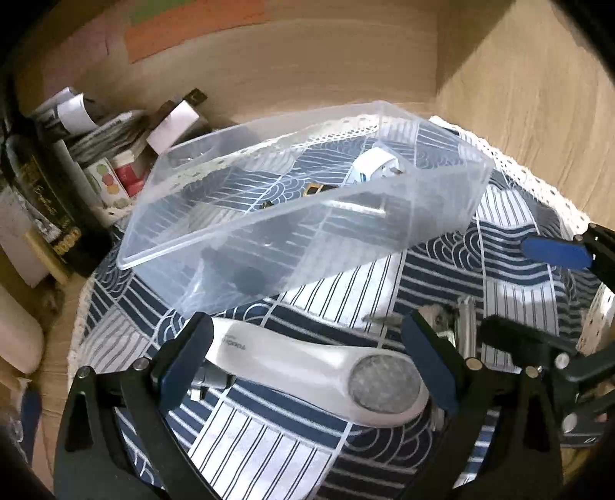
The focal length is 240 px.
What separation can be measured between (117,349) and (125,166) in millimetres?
205

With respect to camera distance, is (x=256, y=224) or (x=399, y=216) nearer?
(x=256, y=224)

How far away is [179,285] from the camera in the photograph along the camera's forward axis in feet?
0.399

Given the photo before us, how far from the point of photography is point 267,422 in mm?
105

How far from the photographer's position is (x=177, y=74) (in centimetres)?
22.9

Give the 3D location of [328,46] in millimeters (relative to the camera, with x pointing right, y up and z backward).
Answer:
(32, 310, -263)

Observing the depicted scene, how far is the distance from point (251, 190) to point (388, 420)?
244mm

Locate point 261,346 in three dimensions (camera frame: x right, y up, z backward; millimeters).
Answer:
(-24, -52, -116)

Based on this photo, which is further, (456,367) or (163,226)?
(163,226)

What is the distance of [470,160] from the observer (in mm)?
147

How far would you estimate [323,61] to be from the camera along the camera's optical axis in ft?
0.922

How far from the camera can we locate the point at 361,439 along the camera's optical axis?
94 mm

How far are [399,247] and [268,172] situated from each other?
0.596 feet

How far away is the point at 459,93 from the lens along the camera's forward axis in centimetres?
29.1

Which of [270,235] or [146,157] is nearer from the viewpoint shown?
[270,235]

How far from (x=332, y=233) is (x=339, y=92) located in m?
0.319

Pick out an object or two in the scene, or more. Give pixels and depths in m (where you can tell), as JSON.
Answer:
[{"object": "gold-and-black lighter", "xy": [319, 189]}, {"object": "blue patterned cloth", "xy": [346, 292], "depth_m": 0.157}, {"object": "dark wine bottle", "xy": [42, 200]}, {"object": "clear plastic box", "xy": [434, 215]}, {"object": "white plug adapter", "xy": [375, 165], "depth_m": 0.208}, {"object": "wooden wall", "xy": [327, 69], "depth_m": 0.293}]

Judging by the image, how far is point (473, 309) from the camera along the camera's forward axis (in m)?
0.124
